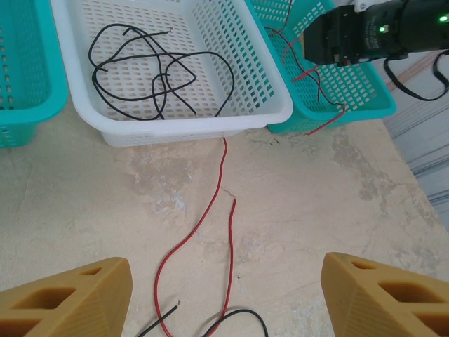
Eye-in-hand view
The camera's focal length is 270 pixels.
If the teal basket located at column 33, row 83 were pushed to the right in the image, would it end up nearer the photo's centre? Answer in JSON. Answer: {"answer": "yes"}
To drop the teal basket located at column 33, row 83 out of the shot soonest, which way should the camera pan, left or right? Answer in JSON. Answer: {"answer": "right"}
